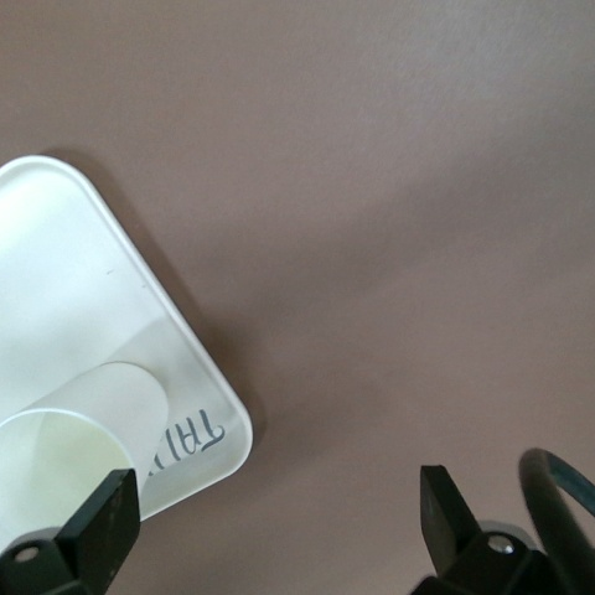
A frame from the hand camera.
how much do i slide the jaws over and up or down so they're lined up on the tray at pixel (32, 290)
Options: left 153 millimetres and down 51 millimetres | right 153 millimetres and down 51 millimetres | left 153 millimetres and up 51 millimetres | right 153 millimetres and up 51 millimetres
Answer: left 153 millimetres and up 51 millimetres
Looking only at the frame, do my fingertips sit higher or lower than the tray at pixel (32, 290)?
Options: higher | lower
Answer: lower
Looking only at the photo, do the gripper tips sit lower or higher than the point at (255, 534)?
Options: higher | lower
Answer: higher
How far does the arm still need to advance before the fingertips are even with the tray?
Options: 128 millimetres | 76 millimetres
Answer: 128 millimetres
